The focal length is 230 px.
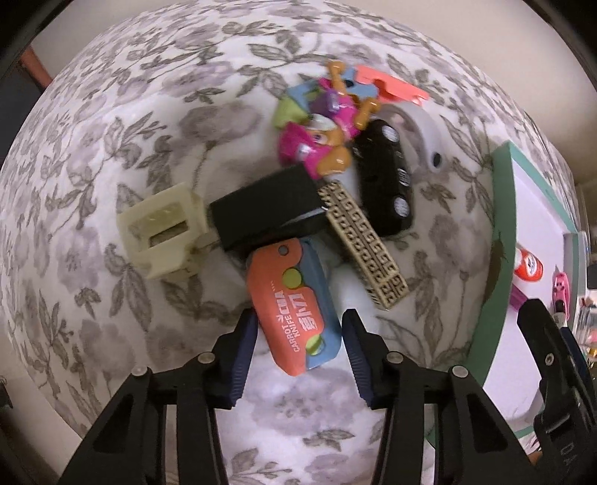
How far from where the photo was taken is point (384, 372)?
0.230ft

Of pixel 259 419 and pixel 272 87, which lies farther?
pixel 272 87

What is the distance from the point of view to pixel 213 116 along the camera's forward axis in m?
0.145

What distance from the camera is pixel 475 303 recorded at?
0.456 feet

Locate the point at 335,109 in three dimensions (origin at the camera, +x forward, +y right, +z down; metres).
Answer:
(0.112, 0.022, -0.085)

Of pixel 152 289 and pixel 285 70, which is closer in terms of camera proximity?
pixel 152 289

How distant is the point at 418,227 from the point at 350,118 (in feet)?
0.283

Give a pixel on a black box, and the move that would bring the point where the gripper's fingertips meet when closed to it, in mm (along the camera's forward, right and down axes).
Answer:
[266, 208], offset (-31, -13, -56)

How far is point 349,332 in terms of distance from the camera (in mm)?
102

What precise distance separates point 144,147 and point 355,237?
174mm

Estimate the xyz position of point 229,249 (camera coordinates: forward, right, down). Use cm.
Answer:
(10.0, -3.0, -0.3)

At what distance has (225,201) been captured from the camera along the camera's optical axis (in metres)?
0.100

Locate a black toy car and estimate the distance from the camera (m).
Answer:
(385, 175), 0.117 m

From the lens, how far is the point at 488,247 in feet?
0.478

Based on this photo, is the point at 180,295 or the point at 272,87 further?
the point at 272,87

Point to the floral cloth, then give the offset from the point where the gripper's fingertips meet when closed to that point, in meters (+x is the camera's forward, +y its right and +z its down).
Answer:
(131, 112), offset (0.013, -0.159, -0.173)

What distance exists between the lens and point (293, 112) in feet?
0.446

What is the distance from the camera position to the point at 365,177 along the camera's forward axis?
0.132 meters

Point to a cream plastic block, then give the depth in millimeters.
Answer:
[161,231], 129 millimeters

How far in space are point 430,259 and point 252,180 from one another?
13.2cm

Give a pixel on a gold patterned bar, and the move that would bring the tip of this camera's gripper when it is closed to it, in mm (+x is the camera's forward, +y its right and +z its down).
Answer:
(364, 246), offset (-7, 38, -40)

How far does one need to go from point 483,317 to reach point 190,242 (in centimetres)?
21.0
